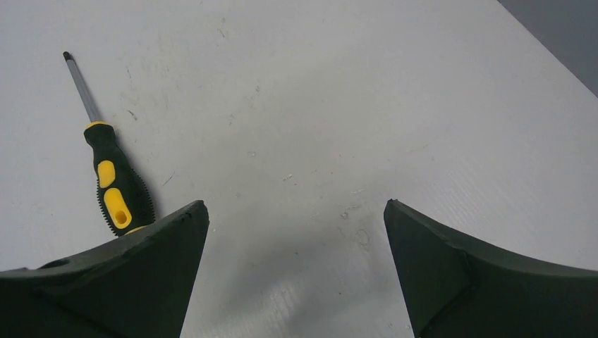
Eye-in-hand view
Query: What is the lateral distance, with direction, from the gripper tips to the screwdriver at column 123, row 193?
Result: 114 millimeters left.
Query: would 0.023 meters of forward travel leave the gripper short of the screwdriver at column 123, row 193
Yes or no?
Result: Yes.
